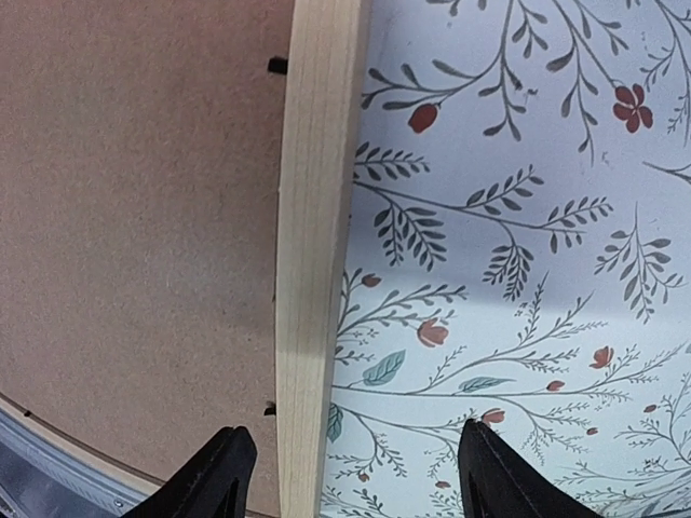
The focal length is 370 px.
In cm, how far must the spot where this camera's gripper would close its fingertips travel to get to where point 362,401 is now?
6.4

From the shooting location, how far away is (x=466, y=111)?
0.109 meters

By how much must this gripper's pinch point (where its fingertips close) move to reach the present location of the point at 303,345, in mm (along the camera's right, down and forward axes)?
(-16, -23, 25)

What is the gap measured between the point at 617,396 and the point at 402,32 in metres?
0.184

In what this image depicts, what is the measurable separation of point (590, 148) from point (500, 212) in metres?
0.041

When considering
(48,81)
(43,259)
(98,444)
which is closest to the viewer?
(48,81)

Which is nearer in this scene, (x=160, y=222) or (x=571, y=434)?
(x=160, y=222)

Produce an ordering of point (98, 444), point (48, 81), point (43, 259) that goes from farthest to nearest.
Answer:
point (98, 444)
point (43, 259)
point (48, 81)

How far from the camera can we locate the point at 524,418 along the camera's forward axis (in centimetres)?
14.8

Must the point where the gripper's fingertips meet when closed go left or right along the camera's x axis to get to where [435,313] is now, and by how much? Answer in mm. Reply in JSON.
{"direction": "right", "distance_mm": 32}

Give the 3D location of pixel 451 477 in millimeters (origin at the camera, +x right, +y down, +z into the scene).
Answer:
(56, 118, 168)

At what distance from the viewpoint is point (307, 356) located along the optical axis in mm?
120

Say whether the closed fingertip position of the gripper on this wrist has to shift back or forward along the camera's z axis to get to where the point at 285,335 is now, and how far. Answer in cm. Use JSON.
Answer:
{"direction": "forward", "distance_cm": 2.5}

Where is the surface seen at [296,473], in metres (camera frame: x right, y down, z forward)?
(-0.023, 0.097, 0.145)

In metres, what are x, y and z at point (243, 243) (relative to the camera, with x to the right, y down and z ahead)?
(-0.033, -0.004, 0.114)

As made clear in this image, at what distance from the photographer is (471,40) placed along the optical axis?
101 mm

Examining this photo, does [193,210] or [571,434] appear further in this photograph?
[571,434]

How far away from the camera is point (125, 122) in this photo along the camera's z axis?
0.348 ft

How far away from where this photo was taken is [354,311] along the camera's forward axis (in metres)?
0.140

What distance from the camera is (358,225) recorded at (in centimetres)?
12.8

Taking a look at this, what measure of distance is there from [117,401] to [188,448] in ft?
0.149

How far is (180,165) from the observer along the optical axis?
108 mm

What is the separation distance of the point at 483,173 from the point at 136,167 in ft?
0.389

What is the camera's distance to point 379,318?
13.9cm

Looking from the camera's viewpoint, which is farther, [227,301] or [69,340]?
[69,340]

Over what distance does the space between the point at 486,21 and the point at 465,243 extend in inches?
3.04

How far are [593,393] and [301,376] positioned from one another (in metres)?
0.134
